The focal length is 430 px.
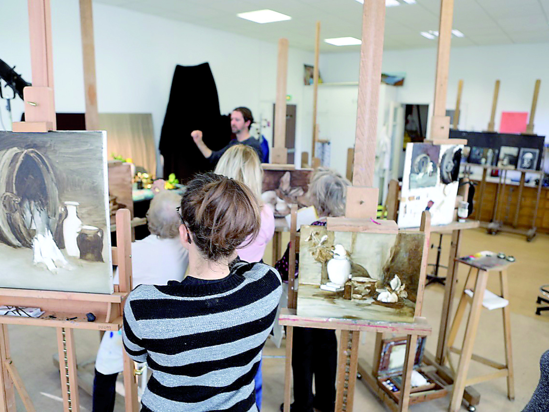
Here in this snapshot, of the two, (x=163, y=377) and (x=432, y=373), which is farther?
(x=432, y=373)

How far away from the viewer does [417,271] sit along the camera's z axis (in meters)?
1.55

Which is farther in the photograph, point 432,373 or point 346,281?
point 432,373

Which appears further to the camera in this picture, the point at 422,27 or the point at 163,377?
the point at 422,27

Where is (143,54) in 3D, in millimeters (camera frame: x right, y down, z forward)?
(-1433, -1655, 4691)

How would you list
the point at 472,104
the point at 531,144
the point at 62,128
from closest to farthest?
the point at 62,128
the point at 531,144
the point at 472,104

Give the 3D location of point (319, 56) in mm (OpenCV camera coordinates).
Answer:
(841, -2764, 7926)

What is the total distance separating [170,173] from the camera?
16.2 ft

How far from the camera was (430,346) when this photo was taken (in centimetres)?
289

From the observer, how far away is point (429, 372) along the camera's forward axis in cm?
244

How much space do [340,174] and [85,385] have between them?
1743 mm

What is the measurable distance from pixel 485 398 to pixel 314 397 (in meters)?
0.99

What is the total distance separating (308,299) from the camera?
1596mm

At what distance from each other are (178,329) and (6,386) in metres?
1.15

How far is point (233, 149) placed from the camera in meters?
2.03

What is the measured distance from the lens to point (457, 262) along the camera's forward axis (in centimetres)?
241

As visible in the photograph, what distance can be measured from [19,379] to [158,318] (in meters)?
1.09

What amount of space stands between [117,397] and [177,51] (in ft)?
13.2

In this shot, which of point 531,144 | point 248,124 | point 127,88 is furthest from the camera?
point 531,144

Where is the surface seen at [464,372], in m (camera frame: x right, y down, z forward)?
(0.97, 0.85, 2.19)

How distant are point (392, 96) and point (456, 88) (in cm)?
98

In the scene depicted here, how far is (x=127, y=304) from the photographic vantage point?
3.11 ft

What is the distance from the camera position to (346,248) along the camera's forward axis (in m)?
1.55
